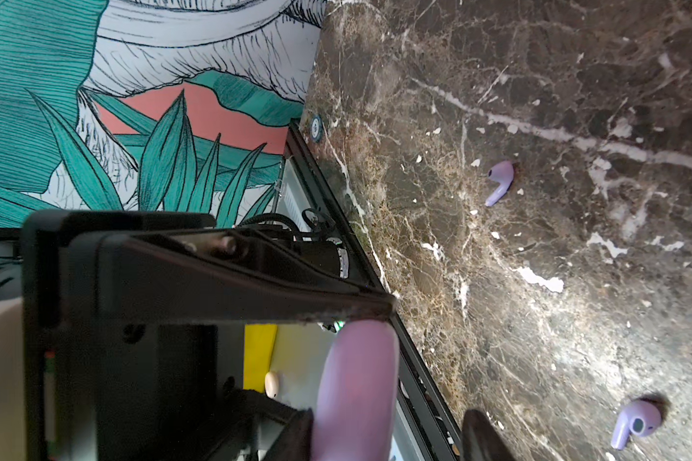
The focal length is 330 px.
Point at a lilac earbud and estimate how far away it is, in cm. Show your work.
Position in the image: (640, 419)
Opposite edges: (613, 432), (658, 409)
Span in pixels = sqrt((658 - 613)^2 + (432 - 409)^2) = 51 px
True span ≈ 2.5 cm
Depth = focal length * true span / span in pixels = 330 * 2.5 / 51 = 16.2 cm
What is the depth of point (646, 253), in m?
0.17
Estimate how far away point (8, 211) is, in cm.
51.2
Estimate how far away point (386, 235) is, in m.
0.36
